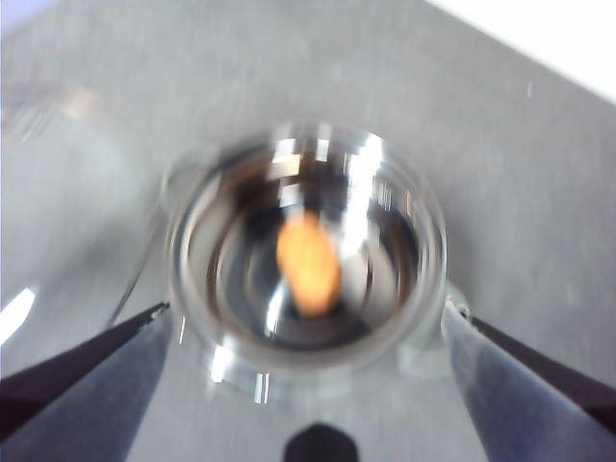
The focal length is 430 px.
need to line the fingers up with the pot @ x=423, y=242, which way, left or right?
right
